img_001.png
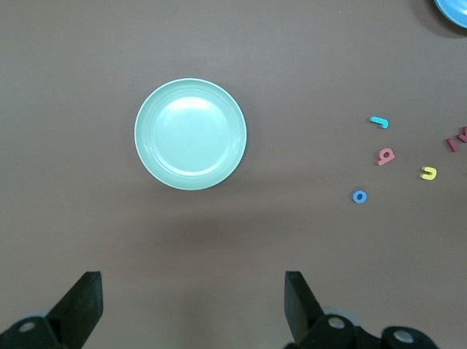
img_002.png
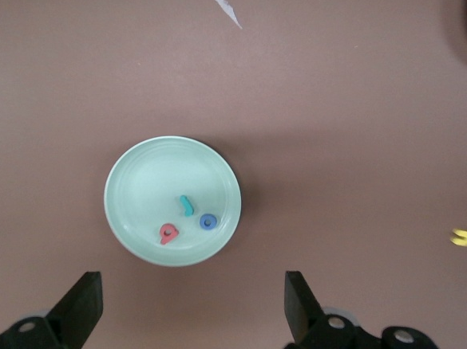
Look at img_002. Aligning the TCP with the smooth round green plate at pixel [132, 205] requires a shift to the left.
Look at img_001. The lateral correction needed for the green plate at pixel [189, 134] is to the left.
